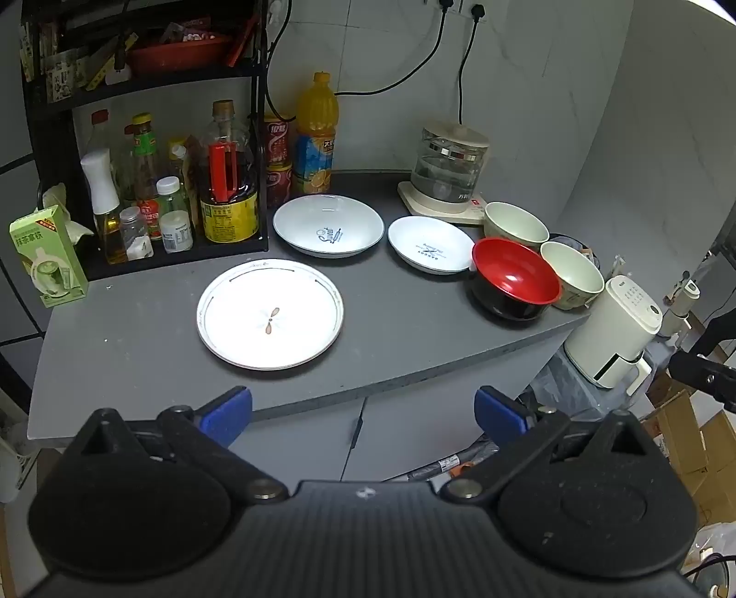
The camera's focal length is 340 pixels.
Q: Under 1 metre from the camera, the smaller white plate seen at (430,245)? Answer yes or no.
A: Yes.
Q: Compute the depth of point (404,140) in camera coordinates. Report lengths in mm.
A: About 730 millimetres.
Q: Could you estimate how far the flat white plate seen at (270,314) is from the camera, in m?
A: The camera is 0.459 metres from the flat white plate seen at (270,314).
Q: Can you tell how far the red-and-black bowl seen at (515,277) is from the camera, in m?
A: It's roughly 0.567 metres from the lens.
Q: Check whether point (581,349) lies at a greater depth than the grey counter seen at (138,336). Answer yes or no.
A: Yes.
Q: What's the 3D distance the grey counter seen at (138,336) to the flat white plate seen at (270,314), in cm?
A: roughly 19.6 centimetres
